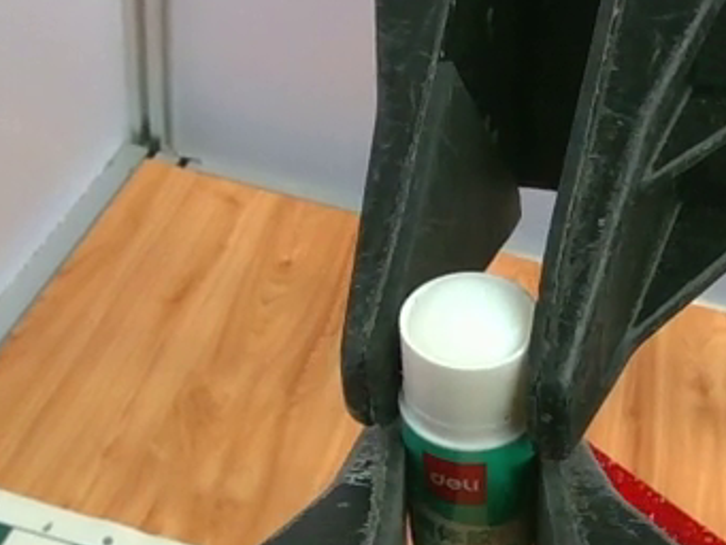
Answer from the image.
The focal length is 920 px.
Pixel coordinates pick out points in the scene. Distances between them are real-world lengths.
Question: How much is the distance from point (469,377) to point (552,37)? Tell me briefly.
Answer: As the crow flies, point (469,377) to point (552,37) is 3.2 inches.

Question: what is distance of point (620,30) to the camera
Answer in a sentence.
Answer: The estimated depth of point (620,30) from the camera is 4.6 inches.

Question: How long would a straight line from point (165,241) to point (426,437) be? Tell me briefly.
Answer: Point (165,241) and point (426,437) sit about 26.2 inches from each other.

Question: From point (50,143), how far is point (239,96)? Answer in a sentence.
Answer: Taking depth into account, point (50,143) and point (239,96) are 7.3 inches apart.

Question: I wonder if point (50,143) is further away from the camera than point (426,437).
Answer: yep

Question: Looking at this photo, is point (239,96) farther from the camera than point (552,37)?
Answer: yep

